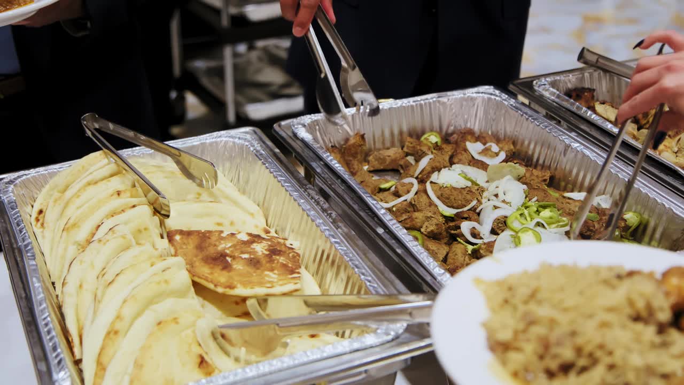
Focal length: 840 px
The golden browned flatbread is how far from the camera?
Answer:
In camera coordinates, the golden browned flatbread has a depth of 94.8 centimetres.
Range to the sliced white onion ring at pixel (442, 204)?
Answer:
Relative to the camera, the sliced white onion ring at pixel (442, 204) sits at a depth of 113.9 centimetres.
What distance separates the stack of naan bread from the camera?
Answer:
The estimated depth of the stack of naan bread from the camera is 88.1 centimetres.
